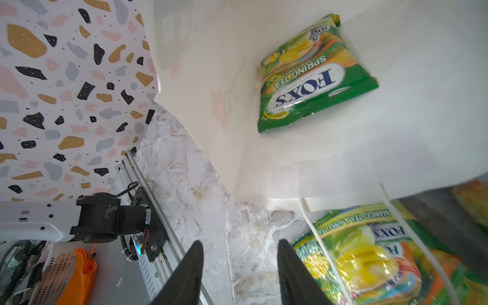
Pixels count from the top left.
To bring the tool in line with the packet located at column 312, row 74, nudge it right.
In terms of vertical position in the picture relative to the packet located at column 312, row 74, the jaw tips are further down.
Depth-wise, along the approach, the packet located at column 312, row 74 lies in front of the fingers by 0.162 m.
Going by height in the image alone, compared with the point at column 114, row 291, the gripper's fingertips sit higher.
